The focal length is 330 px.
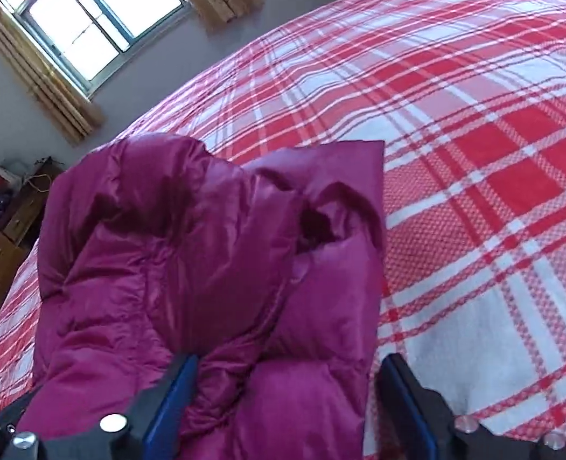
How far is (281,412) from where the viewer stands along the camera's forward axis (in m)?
0.091

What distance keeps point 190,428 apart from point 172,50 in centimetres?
214.1

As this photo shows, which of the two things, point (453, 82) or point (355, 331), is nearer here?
point (355, 331)

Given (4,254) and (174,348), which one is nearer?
(174,348)

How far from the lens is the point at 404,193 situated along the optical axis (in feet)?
0.547

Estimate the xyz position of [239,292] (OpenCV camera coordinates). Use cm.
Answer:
(-1.5, 2.2, 11.6)

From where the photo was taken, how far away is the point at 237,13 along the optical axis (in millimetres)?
1538

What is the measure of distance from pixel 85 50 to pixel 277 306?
2.464 m

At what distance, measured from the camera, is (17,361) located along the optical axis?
0.338 m

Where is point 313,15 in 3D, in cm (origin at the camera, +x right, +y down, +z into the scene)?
(9.0, -66.5, 85.8)

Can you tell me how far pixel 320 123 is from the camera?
273 millimetres

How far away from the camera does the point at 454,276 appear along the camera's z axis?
0.120 meters

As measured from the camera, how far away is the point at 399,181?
6.88 inches

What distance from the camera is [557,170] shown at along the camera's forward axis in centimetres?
12.0

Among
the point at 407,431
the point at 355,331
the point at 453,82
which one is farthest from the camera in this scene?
the point at 453,82

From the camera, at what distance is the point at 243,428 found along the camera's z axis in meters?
0.096

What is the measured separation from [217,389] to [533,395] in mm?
109

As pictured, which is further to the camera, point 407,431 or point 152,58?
point 152,58

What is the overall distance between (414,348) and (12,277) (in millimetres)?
2095

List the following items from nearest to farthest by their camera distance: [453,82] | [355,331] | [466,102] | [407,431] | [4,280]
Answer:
[407,431] → [355,331] → [466,102] → [453,82] → [4,280]

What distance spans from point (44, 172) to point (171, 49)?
1.259 m

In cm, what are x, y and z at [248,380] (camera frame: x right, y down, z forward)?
(-1.3, 5.4, 11.1)

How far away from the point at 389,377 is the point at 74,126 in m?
2.411
